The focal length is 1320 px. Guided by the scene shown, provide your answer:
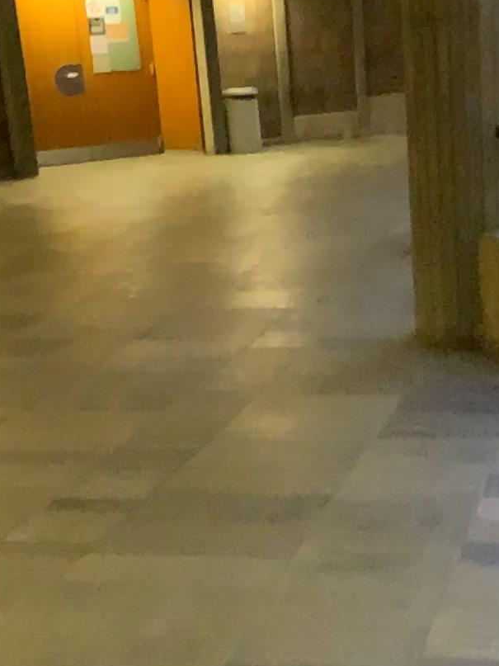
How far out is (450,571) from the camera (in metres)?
3.37

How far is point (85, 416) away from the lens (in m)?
4.96

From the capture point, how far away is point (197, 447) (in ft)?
14.8

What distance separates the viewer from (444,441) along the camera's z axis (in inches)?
175

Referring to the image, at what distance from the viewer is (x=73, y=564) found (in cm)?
362
